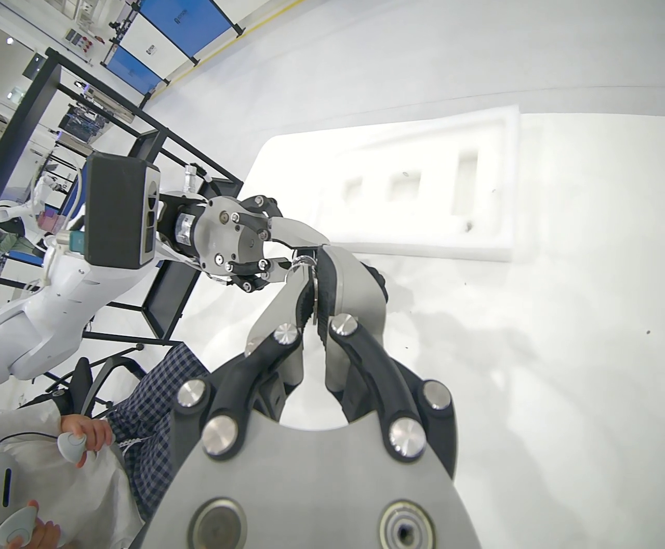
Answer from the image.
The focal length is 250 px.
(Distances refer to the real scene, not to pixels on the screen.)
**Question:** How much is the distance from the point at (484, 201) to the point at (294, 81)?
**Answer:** 2297 mm

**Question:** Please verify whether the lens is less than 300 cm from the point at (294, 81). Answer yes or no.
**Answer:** yes

